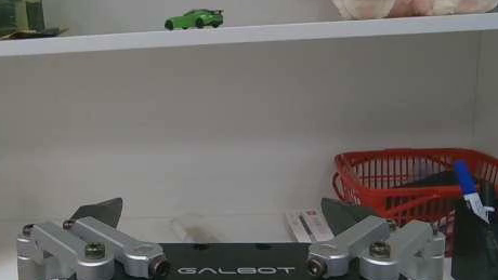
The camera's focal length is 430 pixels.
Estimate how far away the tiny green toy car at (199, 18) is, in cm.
58.4
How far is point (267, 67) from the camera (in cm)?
73.4
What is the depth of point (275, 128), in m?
0.754
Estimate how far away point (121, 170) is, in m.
0.785
